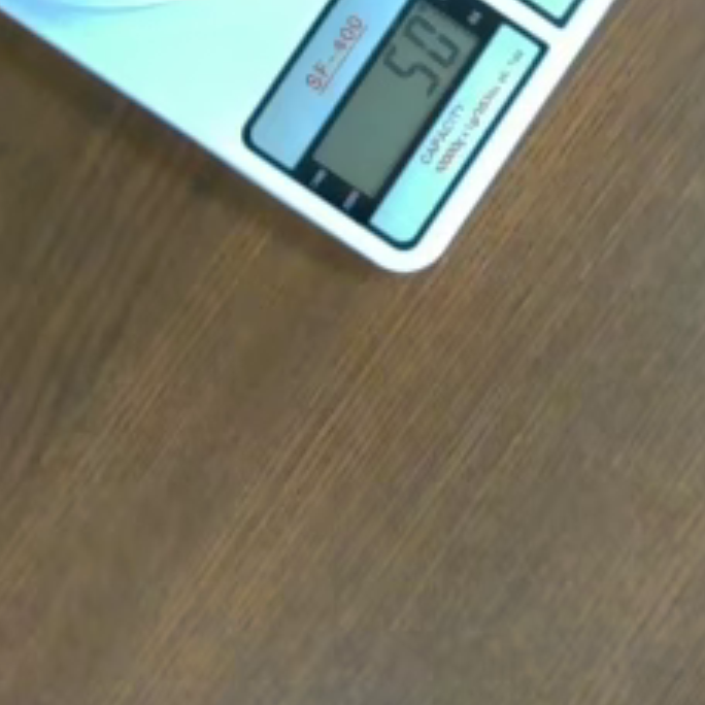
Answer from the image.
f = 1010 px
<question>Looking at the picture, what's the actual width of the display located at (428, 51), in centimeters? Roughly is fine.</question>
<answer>roughly 2 cm</answer>
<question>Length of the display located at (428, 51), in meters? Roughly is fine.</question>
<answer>roughly 0.05 m</answer>
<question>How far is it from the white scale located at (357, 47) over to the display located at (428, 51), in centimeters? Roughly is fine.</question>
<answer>roughly 2 cm</answer>
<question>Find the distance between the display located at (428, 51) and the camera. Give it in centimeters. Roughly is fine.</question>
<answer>roughly 27 cm</answer>
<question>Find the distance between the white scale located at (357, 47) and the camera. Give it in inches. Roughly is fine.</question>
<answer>roughly 11 in</answer>
